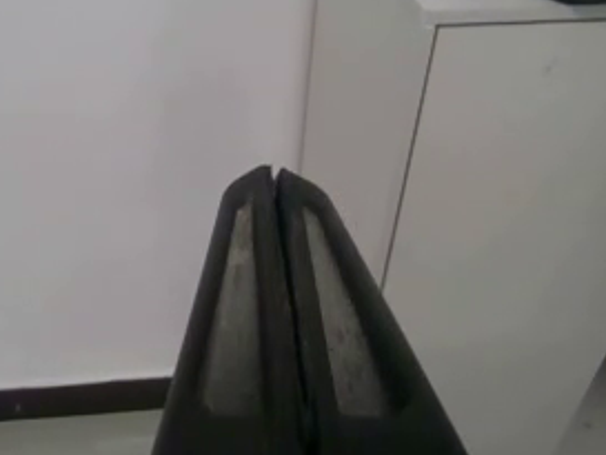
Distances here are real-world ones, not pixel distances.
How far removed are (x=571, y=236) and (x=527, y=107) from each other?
0.551 ft

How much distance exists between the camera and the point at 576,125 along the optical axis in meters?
0.600

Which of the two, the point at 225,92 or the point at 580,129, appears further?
the point at 225,92

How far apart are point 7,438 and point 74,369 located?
0.521ft

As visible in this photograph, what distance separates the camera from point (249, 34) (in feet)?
2.680

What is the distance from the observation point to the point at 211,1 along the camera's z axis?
0.783 metres

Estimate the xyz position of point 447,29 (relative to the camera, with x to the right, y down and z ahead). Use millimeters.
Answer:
(97, -135, 509)

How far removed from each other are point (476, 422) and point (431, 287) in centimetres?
27.2

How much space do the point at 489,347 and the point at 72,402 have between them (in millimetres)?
675

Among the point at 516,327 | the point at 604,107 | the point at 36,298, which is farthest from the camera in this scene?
the point at 36,298

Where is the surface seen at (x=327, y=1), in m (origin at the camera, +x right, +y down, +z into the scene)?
(0.023, -0.233, 0.751)

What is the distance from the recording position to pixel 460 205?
0.625 metres

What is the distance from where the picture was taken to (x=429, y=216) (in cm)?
62.3

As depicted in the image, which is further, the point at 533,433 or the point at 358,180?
the point at 533,433

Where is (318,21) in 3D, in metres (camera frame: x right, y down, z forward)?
(0.014, -0.226, 0.797)

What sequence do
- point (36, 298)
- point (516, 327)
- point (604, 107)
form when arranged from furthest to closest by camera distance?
point (36, 298), point (516, 327), point (604, 107)

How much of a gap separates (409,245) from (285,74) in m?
0.315

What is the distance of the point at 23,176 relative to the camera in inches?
33.81

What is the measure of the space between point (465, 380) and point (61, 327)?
574 mm

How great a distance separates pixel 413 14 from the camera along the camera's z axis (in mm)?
522

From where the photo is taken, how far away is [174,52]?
2.650 feet

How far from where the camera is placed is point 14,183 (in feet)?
2.821
